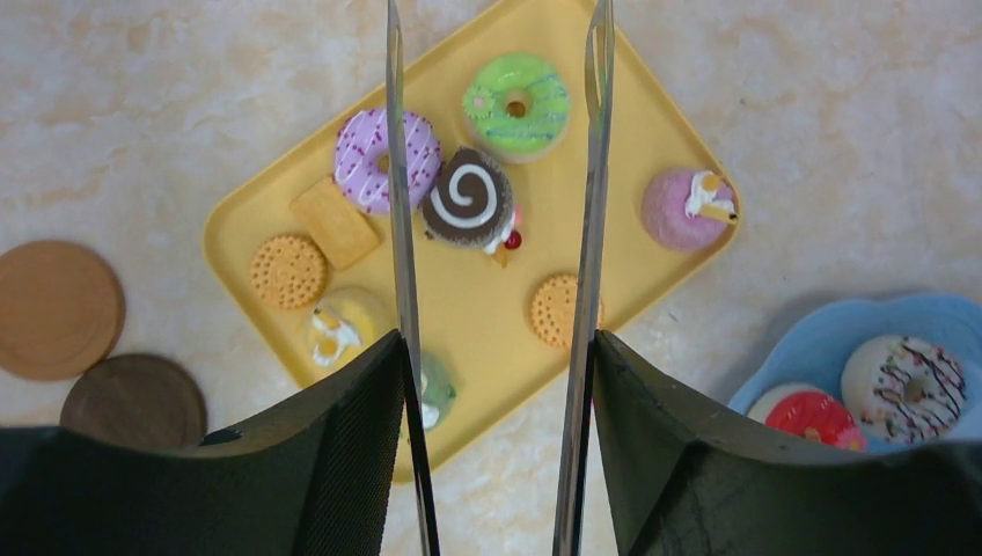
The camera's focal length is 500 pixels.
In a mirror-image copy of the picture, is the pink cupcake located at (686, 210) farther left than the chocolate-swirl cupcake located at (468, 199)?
yes
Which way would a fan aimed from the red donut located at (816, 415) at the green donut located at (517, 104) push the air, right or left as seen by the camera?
left
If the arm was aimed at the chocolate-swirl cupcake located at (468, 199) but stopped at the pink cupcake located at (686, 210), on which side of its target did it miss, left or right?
right
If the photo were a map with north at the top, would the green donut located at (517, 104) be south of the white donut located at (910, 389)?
no
